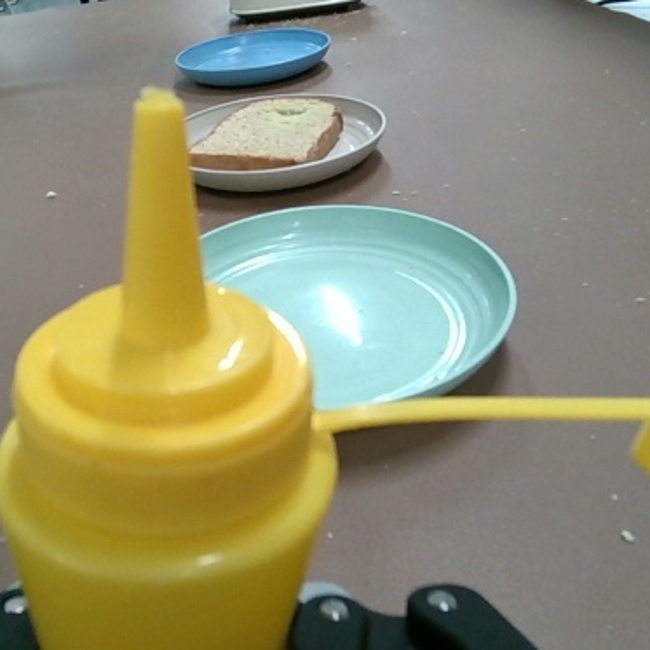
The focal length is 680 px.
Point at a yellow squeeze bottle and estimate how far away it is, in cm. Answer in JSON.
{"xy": [164, 469], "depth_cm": 7.3}
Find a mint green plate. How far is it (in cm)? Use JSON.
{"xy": [396, 300], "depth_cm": 37.8}
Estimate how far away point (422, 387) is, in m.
0.295
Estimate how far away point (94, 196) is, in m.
0.583
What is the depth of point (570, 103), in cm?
62.6
